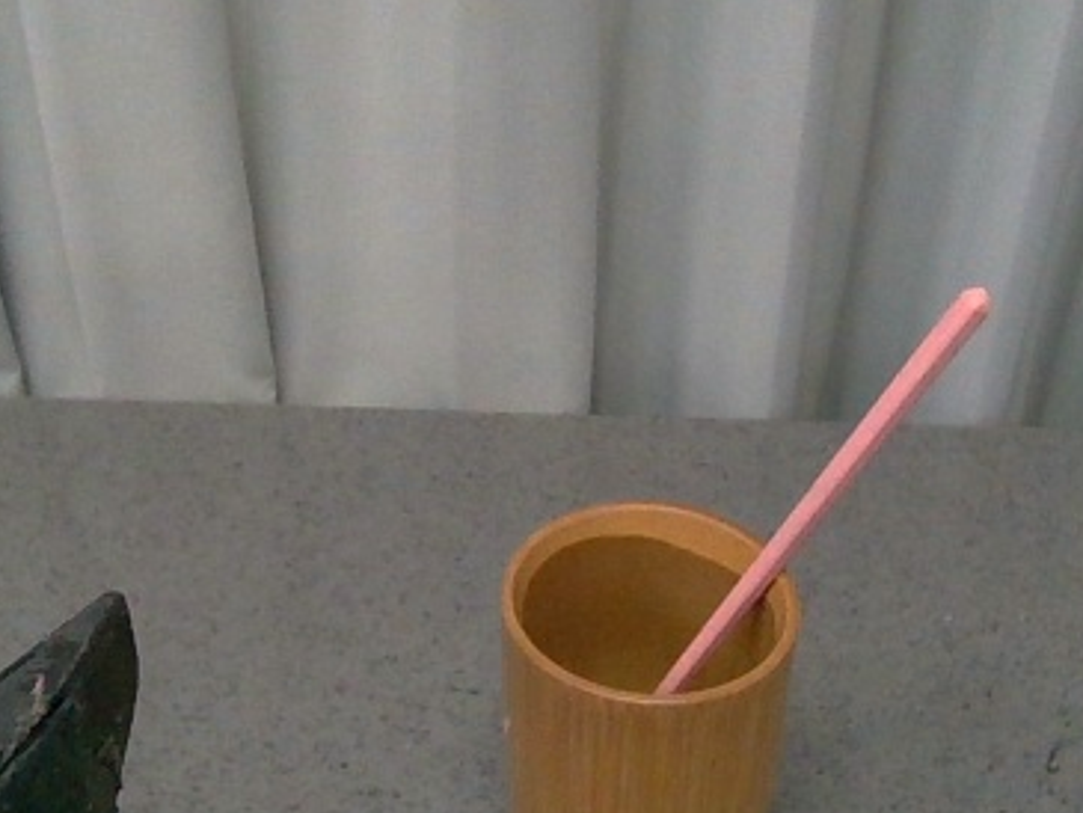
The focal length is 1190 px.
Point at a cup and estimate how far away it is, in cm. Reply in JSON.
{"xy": [642, 793], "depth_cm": 31.1}
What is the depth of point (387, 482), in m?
0.59
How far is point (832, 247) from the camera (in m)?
0.62
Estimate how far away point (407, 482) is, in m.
0.59
